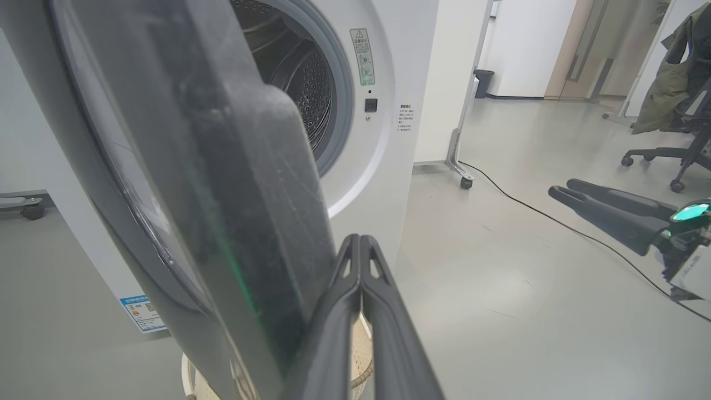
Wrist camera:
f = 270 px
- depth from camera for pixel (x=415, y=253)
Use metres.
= 0.799
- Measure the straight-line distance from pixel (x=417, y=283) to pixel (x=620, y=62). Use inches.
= 146.1
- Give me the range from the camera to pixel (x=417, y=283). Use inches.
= 27.6
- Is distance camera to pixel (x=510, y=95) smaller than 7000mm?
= yes
